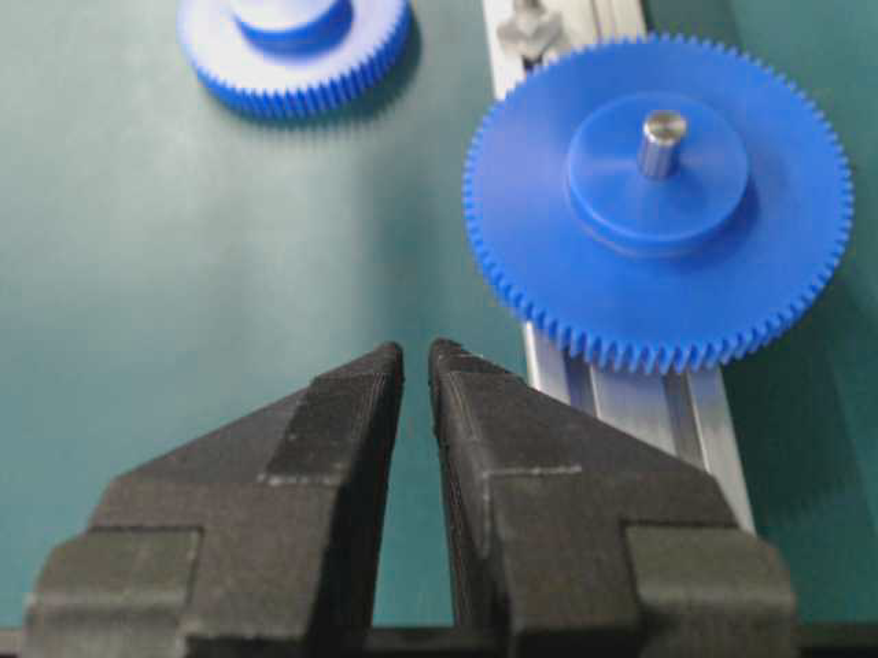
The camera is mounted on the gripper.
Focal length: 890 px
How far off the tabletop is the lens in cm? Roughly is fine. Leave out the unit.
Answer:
29
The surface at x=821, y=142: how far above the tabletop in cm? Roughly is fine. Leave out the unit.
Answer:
5
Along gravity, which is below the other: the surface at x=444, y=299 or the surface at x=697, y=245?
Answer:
surface at x=444, y=299
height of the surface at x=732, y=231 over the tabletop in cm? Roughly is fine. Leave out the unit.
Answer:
5
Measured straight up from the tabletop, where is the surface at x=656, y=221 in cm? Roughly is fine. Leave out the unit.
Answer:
6
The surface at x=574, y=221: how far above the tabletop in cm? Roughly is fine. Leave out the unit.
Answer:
5
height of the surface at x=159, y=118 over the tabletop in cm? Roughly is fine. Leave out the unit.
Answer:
0
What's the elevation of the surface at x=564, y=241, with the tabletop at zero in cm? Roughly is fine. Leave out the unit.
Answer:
5
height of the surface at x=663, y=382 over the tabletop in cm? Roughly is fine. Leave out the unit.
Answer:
2
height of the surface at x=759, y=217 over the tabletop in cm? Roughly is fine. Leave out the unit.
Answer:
5
